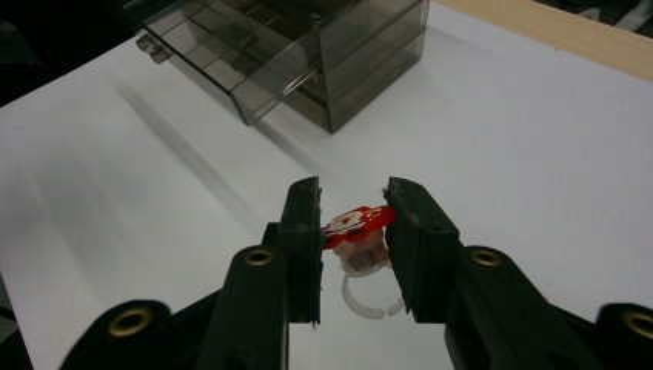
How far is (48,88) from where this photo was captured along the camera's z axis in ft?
1.28

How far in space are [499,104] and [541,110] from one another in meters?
0.03

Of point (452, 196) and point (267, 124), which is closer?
point (452, 196)

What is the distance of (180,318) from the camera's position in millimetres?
65

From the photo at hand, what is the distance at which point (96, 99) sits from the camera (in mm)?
369

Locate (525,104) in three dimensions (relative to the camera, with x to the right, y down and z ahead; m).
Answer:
(0.177, -0.071, 0.294)

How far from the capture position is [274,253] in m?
0.07

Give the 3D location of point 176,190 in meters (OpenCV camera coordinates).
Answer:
(-0.129, 0.005, 0.289)

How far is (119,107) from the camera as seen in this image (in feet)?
1.17

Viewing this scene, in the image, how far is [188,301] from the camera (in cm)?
23.4

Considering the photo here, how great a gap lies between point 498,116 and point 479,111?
0.02 metres

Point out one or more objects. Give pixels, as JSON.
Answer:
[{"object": "white open plastic band", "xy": [358, 232]}]

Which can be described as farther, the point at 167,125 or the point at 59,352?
the point at 167,125

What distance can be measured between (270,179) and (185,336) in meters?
0.22

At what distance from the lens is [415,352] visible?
20.1 centimetres

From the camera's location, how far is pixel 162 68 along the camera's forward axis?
38.6 centimetres

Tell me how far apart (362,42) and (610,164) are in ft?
0.69

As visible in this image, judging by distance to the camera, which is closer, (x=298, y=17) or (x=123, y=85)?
(x=298, y=17)
